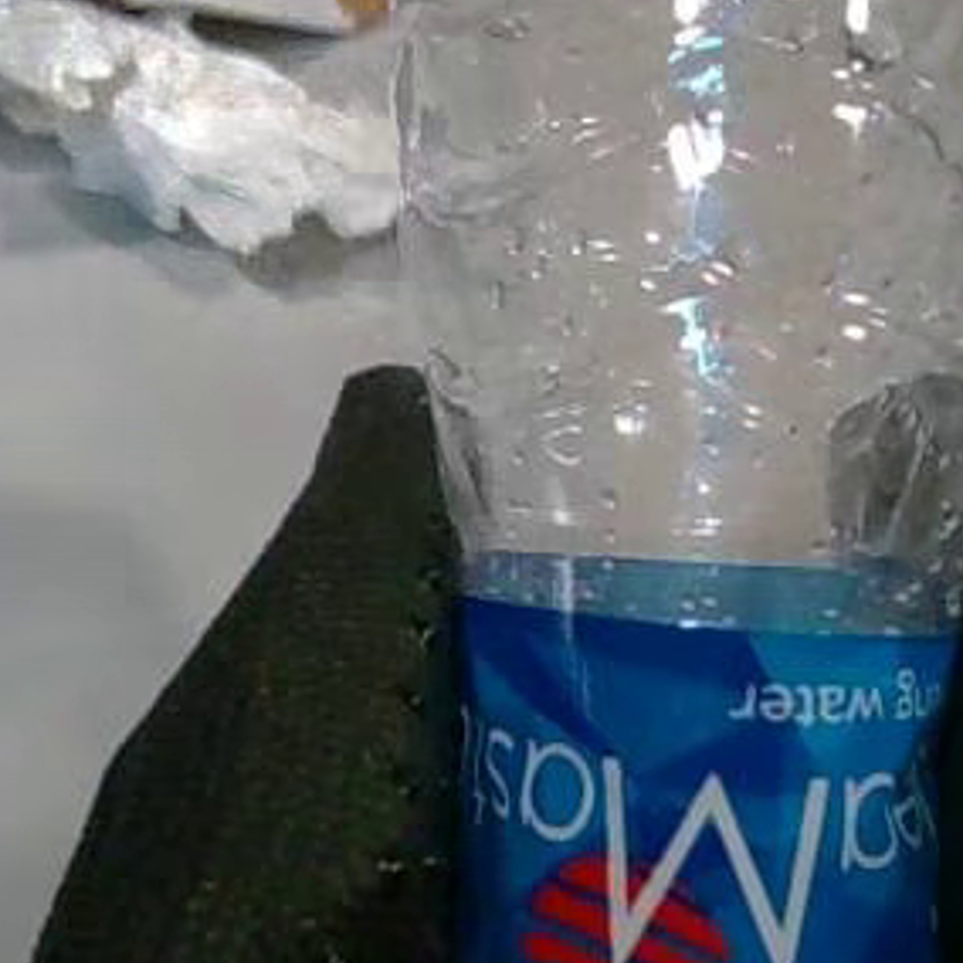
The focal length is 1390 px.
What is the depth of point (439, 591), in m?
0.069
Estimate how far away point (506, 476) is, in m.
0.072
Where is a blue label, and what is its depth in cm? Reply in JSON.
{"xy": [700, 808], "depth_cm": 6.4}
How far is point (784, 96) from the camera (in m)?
0.076
